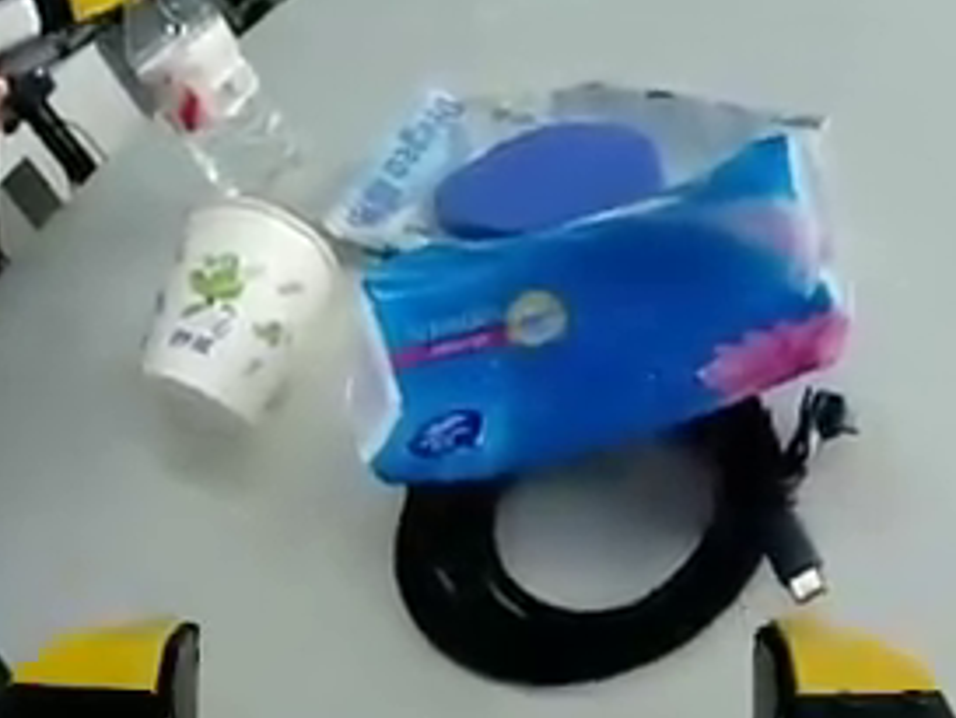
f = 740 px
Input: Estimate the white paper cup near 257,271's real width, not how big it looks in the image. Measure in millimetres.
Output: Approximately 58 millimetres.
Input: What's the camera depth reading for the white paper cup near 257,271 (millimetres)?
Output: Approximately 277 millimetres.
